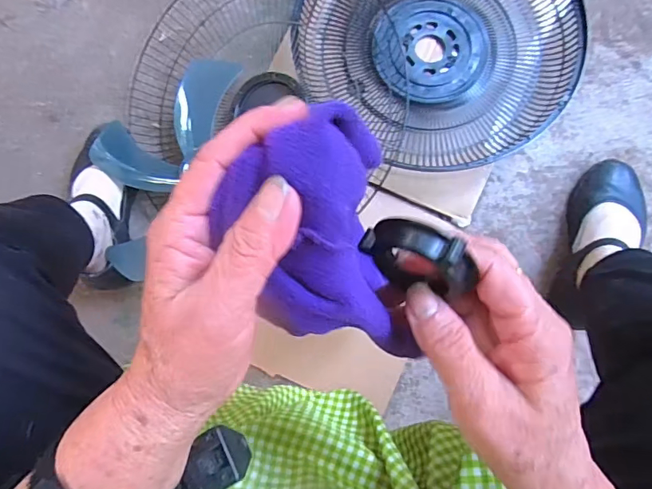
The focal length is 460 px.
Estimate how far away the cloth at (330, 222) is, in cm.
19.9
